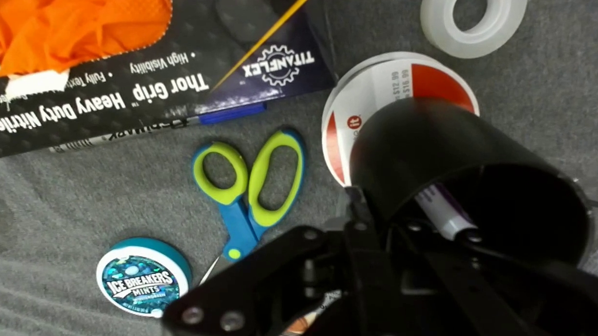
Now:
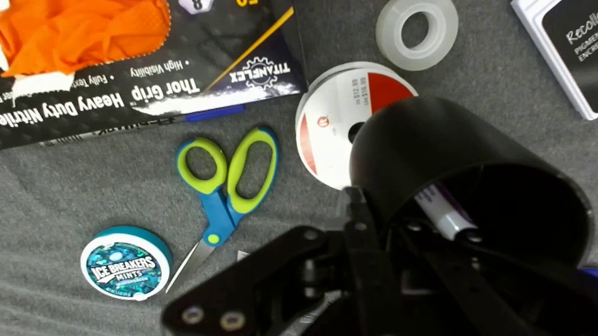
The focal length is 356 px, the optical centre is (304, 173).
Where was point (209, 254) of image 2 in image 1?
hidden
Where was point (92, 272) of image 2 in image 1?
[108, 286]
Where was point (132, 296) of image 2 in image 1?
[150, 312]
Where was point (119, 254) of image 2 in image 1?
[135, 268]
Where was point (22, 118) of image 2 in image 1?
[20, 123]
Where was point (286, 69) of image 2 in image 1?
[310, 59]
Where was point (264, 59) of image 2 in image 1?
[283, 48]
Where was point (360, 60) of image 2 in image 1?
[401, 49]
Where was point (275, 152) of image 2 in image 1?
[301, 158]
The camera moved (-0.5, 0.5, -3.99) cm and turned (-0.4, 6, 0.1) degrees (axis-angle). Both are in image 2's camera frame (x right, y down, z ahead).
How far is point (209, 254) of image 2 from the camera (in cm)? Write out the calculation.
Match in image 1: hidden, so can't triangulate
Depth by eye ~ 35.9 cm
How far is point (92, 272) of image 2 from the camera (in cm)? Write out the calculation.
Match in image 1: (108, 286)
Lens distortion: small
Without the rotation = (108, 286) rotated by (0.4, -6, -0.1) degrees = (57, 291)
Disparity in x = 57 - 92 = -35 px
Pixels from centre = 57 - 304 = -247 px
Depth = (focal length * move right - pixels from centre * move ahead) / disparity = (356 * (-0.5) - (-247) * (-3.99)) / (-35) = (-178 - 985.53) / (-35) = -1163.53 / (-35) = 33.2 cm
